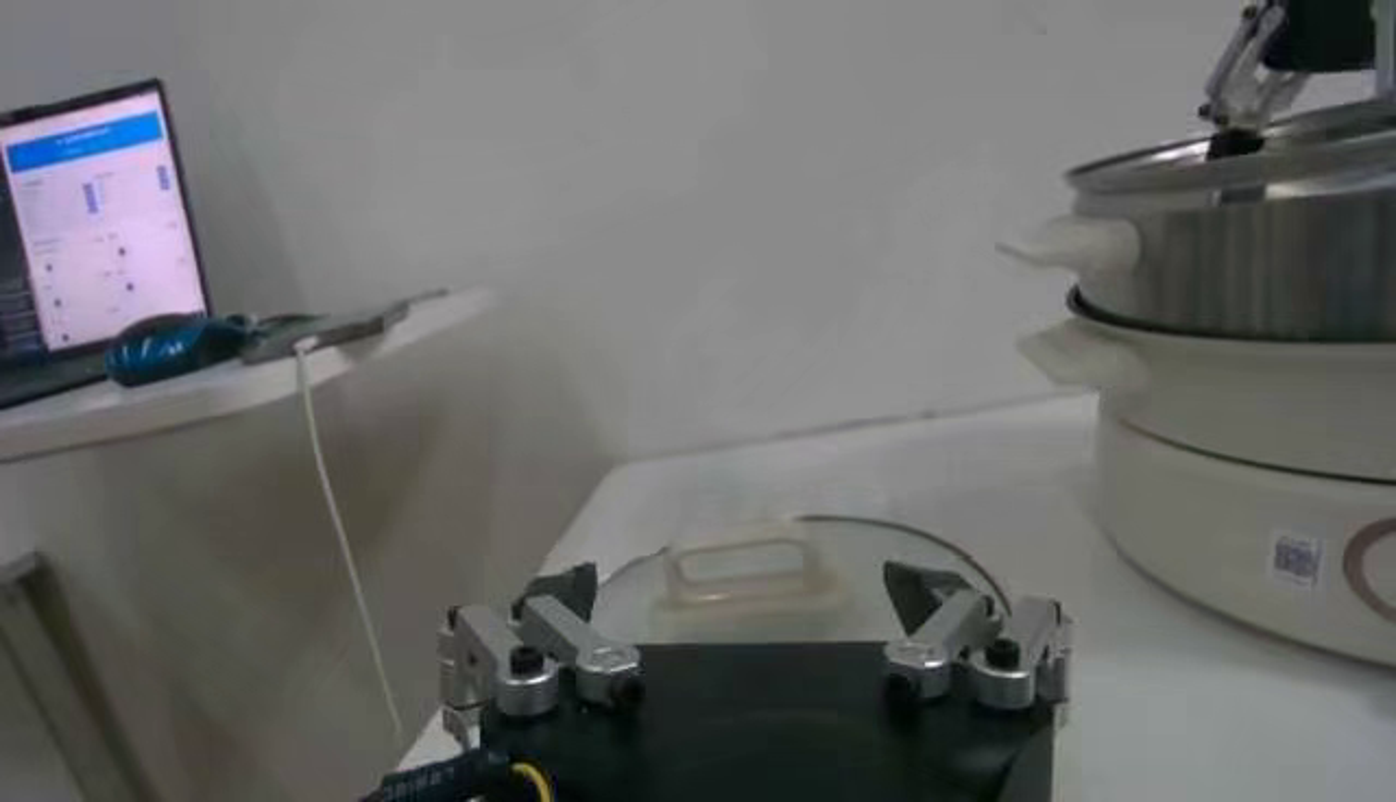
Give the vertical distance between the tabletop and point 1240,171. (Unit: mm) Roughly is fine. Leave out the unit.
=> 216
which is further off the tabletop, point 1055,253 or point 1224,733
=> point 1055,253
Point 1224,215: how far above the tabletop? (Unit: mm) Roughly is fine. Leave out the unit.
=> 200
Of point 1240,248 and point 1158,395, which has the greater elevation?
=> point 1240,248
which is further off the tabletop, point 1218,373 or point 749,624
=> point 1218,373
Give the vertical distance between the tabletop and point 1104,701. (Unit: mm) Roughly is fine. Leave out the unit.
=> 0
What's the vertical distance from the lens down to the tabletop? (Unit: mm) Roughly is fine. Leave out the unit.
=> 248
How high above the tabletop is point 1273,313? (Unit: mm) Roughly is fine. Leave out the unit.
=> 160
